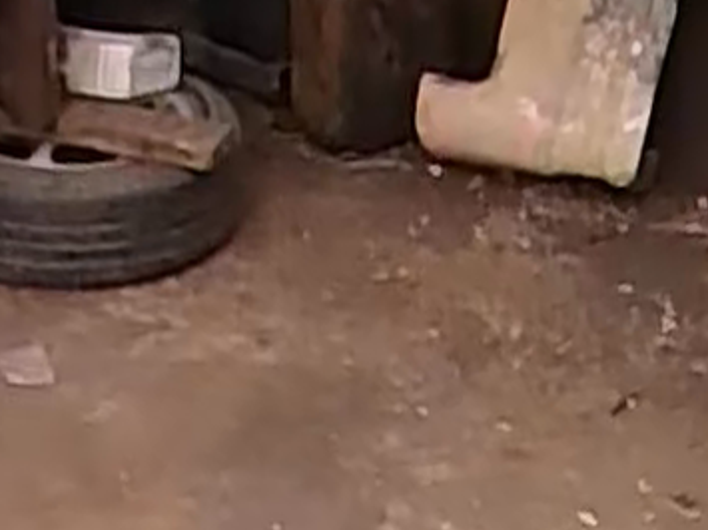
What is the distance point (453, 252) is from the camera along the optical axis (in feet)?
8.646

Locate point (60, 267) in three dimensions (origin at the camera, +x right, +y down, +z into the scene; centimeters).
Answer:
(-44.3, 0.6, 243.0)

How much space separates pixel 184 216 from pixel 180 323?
0.178 meters

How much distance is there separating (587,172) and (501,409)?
0.704m

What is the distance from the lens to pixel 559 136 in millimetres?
2767

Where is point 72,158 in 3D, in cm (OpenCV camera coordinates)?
(-42.2, -15.9, 242.8)

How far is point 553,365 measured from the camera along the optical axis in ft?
7.863

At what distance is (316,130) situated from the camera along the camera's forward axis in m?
2.915

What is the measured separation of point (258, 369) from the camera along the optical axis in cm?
229.7

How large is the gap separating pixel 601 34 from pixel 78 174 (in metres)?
0.904

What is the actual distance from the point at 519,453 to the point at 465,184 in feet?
2.657

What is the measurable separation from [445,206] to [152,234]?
0.620 m

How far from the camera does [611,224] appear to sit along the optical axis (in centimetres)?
274.5

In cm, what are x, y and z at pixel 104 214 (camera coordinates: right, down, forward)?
(-37.7, -7.6, 243.6)

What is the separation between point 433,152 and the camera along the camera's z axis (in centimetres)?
281.2

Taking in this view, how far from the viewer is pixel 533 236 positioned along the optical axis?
268.6cm

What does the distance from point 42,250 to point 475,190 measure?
83.1 centimetres

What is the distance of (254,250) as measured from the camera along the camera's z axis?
249.6 centimetres
